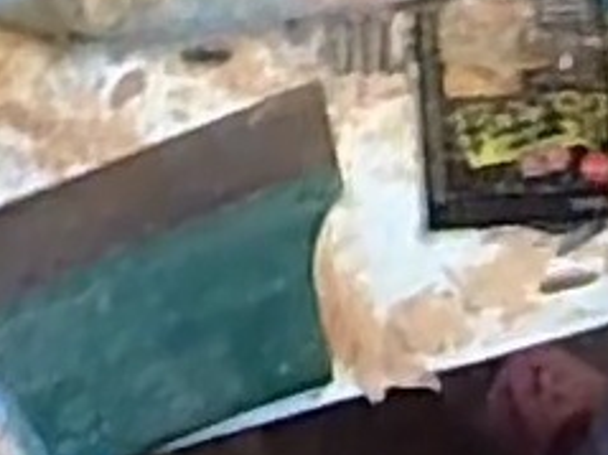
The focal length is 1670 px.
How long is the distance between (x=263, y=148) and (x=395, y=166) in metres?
0.059

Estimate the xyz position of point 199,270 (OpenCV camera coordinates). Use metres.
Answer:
(-0.045, 0.018, 0.730)

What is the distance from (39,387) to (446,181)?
19.7 centimetres

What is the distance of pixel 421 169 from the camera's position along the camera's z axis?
0.734 metres

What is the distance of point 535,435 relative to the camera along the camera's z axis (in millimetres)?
1338

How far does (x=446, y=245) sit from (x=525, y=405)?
633 mm

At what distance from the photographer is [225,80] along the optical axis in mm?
744

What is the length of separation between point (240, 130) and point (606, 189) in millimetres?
163

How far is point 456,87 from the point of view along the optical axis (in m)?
0.732

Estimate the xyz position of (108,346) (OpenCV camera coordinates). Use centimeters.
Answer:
(-8.3, 5.1, 72.8)

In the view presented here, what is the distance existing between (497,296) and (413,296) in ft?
0.121

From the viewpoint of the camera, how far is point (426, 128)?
2.404 ft

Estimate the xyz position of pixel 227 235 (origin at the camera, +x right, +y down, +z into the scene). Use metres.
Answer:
(-0.033, 0.003, 0.732)

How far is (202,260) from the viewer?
2.394ft

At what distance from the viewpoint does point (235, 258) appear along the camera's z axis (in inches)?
28.68

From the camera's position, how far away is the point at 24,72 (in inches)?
29.62

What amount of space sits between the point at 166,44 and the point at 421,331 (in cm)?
17.0

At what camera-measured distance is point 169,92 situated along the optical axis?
0.745m
